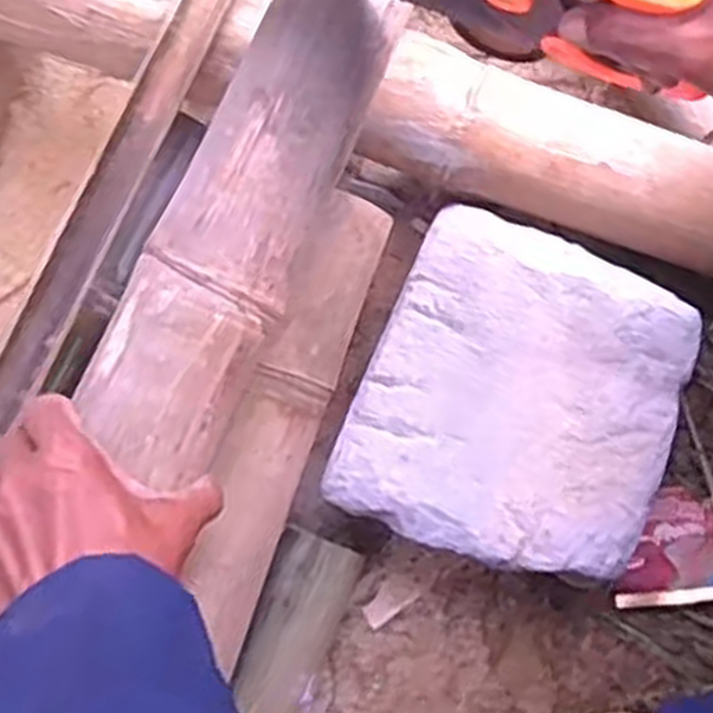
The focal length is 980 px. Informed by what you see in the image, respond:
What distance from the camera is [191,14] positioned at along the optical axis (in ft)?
2.029

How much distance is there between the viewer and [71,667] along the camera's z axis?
0.406 meters

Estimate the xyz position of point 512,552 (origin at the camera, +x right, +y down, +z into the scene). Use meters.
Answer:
(0.095, 0.114, 0.607)

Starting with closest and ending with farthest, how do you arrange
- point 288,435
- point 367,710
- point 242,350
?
1. point 242,350
2. point 288,435
3. point 367,710

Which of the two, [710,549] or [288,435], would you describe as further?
[710,549]

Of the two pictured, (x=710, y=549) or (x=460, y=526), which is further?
(x=710, y=549)

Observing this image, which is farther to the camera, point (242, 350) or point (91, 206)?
point (91, 206)

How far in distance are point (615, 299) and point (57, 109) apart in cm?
45.3

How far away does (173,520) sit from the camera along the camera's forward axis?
0.493 m

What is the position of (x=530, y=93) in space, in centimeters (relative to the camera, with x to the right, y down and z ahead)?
(11.8, -17.8, 64.5)

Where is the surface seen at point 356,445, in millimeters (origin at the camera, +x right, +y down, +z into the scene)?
(2, 51, 614)

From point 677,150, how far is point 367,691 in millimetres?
409

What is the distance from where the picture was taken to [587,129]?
25.22 inches

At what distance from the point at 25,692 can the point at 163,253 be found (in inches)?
8.21

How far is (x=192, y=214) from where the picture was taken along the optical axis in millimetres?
517

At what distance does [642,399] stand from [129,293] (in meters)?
0.316

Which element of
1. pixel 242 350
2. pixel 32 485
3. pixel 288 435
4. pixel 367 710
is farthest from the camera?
pixel 367 710

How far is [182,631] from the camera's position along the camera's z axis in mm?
455

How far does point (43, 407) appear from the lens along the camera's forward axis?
1.691 feet

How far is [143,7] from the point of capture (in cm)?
63.5

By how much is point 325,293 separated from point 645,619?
1.033ft

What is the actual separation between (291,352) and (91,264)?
132 millimetres

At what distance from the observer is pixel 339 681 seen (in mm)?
690
